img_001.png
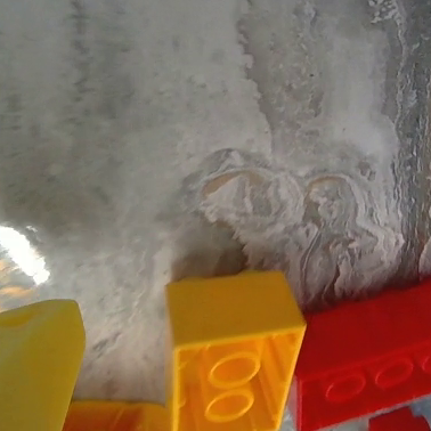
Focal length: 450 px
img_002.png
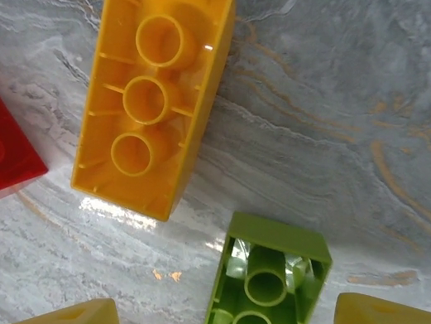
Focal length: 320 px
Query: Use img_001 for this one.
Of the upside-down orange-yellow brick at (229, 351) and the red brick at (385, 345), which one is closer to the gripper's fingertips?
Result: upside-down orange-yellow brick
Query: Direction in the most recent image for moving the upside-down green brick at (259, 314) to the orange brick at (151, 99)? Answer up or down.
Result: up
